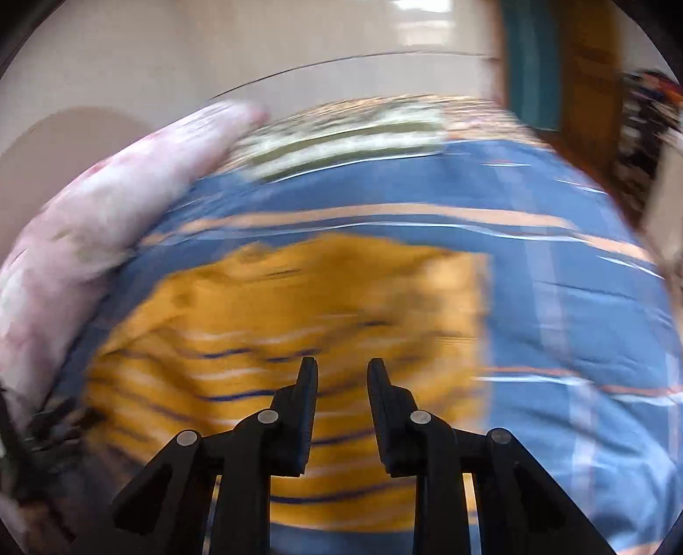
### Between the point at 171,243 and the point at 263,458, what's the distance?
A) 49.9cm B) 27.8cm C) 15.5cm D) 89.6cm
A

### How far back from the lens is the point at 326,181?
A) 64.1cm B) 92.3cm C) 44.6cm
C

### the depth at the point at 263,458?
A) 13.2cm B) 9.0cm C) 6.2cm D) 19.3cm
C

